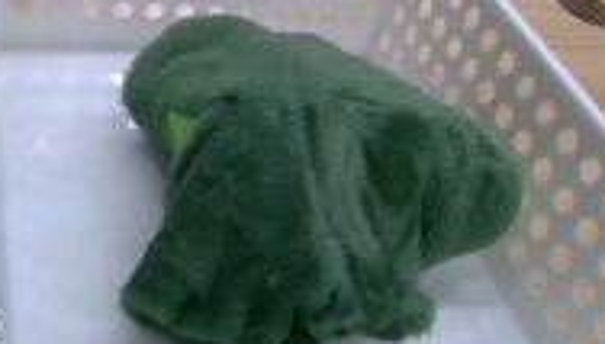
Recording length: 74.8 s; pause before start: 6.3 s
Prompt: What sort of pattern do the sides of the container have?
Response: They have rows of small round holes.

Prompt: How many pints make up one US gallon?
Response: 8 pints

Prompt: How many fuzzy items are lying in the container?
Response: There appears to be one fuzzy item.

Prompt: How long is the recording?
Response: The recording is 74.8 s long.

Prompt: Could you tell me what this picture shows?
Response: A fuzzy, dark green plush or fabric item lies in a white plastic basket with holes in its sides, on what looks like a wooden surface.

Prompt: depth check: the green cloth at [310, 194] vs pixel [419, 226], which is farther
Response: pixel [419, 226]

